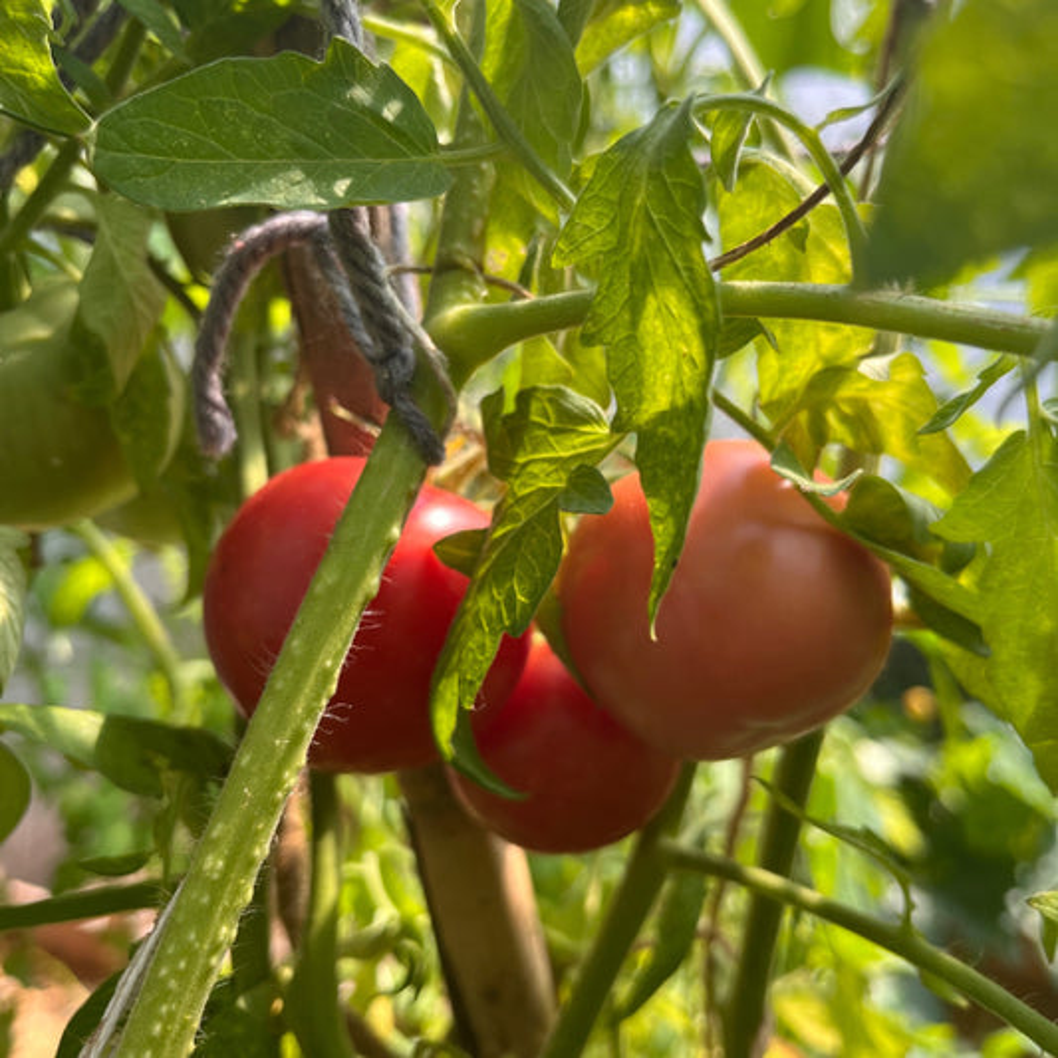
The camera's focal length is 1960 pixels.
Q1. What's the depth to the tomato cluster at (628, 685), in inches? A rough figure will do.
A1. around 16 in

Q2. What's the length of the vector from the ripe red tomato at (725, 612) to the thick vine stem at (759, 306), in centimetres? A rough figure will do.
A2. around 8 cm

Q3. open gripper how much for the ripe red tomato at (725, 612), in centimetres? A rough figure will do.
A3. around 7 cm

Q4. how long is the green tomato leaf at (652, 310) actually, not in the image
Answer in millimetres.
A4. around 78 mm

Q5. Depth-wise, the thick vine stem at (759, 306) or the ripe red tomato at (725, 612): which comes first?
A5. the thick vine stem

